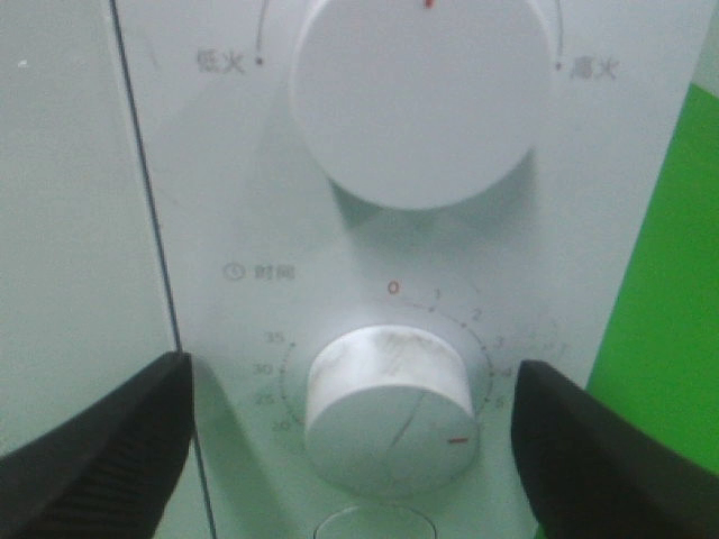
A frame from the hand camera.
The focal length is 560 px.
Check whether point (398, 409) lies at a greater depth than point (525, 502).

nope

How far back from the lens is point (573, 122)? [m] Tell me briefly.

Close to 0.099 m.

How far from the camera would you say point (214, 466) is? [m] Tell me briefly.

That's 0.146 m.

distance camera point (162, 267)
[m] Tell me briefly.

Roughly 0.114 m from the viewpoint.

